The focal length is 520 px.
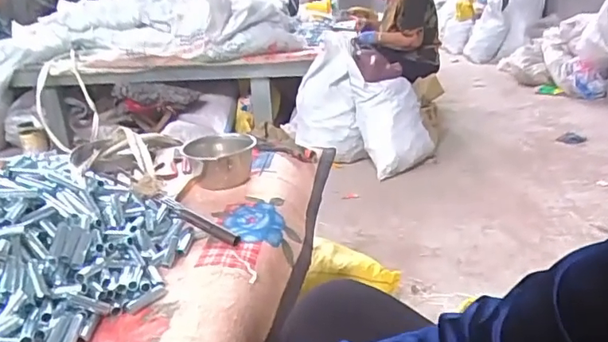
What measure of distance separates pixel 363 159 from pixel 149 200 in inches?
72.81

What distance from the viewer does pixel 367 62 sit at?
2321mm

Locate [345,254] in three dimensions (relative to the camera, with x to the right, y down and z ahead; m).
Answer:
(0.113, 0.225, 1.405)

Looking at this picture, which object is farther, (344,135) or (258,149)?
(344,135)

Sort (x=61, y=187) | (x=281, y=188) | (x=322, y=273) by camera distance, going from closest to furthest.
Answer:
(x=61, y=187) → (x=281, y=188) → (x=322, y=273)

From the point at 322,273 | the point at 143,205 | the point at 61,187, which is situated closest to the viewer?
the point at 61,187

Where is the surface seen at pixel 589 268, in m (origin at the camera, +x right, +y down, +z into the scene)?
(0.146, 0.050, 0.266)

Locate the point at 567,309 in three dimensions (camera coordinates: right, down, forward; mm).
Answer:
(136, 71, 267)

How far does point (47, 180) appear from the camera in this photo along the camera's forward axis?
2.089ft

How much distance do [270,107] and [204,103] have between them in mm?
348

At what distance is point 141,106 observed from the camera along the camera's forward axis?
2.502 m

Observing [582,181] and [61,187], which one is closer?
[61,187]

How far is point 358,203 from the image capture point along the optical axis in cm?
204.1

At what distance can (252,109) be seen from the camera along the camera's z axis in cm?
271.1

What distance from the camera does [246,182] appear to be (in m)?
0.870

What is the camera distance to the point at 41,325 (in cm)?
49.3

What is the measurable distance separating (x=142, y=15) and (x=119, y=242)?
2.357 metres

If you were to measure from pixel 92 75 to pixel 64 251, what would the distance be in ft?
7.755

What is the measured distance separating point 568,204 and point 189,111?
5.751ft

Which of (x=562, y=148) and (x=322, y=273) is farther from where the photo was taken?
(x=562, y=148)

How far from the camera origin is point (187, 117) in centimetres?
261.8

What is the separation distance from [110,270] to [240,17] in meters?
2.324

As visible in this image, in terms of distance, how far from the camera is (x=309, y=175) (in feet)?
3.141
